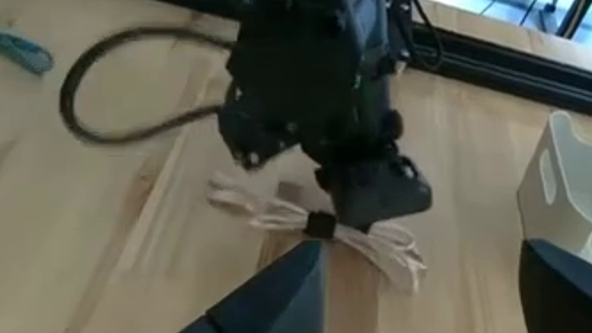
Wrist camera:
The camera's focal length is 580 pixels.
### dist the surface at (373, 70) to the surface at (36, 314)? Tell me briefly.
Roughly 24.3 cm in a straight line.

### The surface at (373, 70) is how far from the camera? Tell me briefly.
Roughly 34.5 cm from the viewpoint.

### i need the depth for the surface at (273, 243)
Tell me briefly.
42.4 cm, roughly.

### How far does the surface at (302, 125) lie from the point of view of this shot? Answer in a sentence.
It's about 33.8 cm away.

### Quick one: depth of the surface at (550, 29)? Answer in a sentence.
The camera is 262.4 cm from the surface at (550, 29).

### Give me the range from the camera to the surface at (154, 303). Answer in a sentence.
It's about 37.4 cm away.

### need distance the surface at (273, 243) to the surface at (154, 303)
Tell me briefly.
Close to 9.2 cm.

